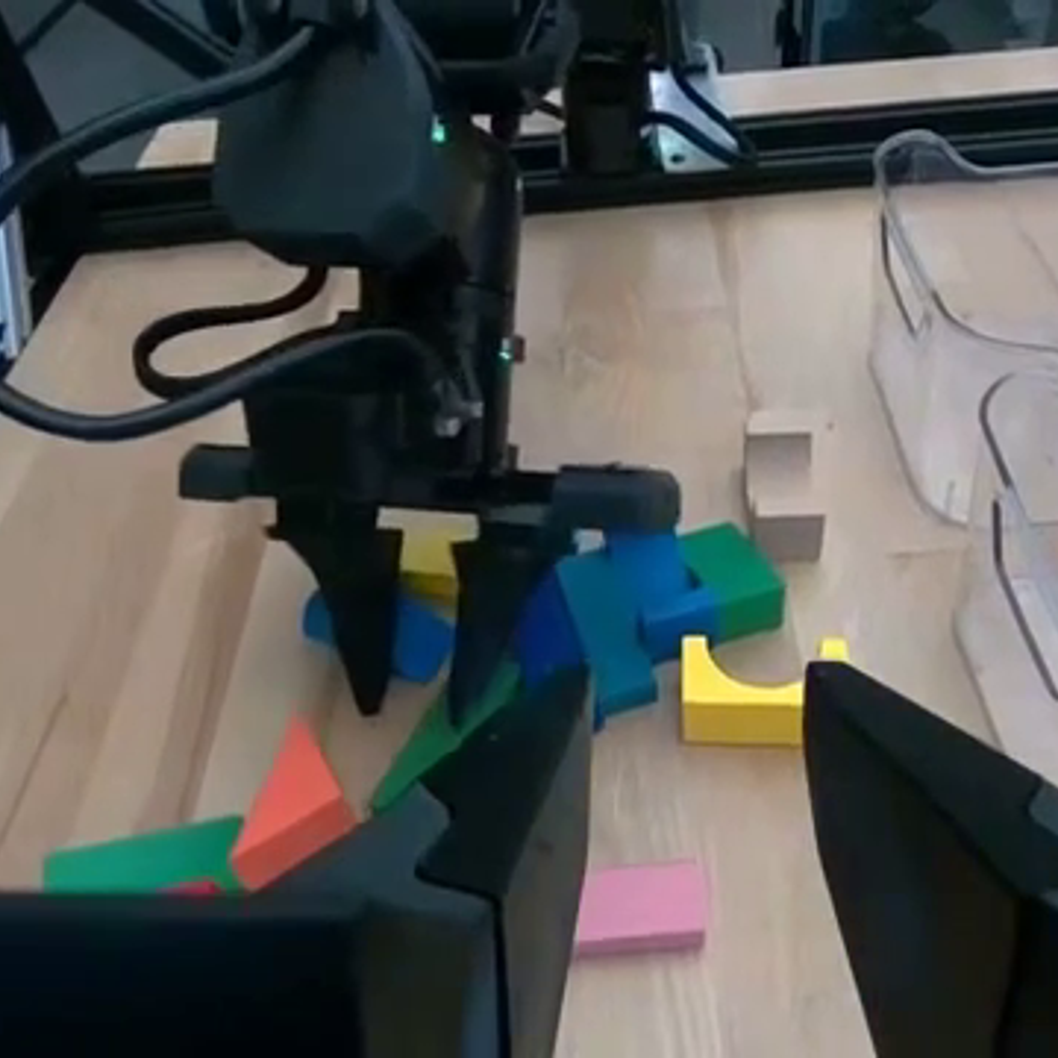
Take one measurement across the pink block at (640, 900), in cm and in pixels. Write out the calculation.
True span: about 2.5 cm
Edge pixels: (638, 868), (644, 950)
Span in pixels = sqrt((644 - 638)^2 + (950 - 868)^2) = 82 px
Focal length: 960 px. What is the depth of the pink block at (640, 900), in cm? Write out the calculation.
Distance = focal length * true span / span in pixels = 960 * 2.5 / 82 = 29.3 cm
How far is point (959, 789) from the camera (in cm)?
7.4
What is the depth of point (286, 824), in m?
0.32
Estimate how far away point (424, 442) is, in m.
0.31
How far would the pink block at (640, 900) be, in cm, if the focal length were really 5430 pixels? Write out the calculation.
Distance = focal length * true span / span in pixels = 5430 * 2.5 / 82 = 165.5 cm
